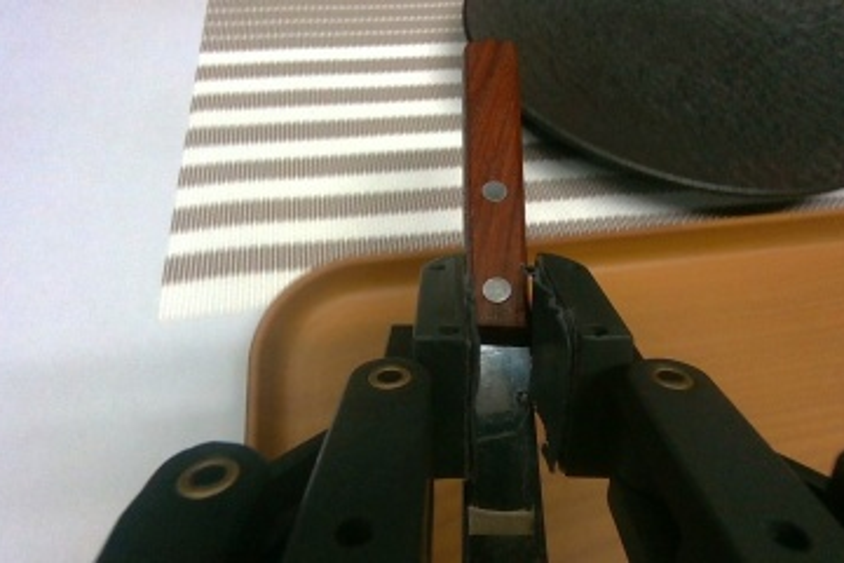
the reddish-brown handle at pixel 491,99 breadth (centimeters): 1.2
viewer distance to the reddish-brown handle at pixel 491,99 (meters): 0.123
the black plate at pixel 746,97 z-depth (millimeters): 240
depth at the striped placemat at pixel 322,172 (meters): 0.207
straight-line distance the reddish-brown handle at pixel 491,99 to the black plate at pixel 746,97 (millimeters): 180
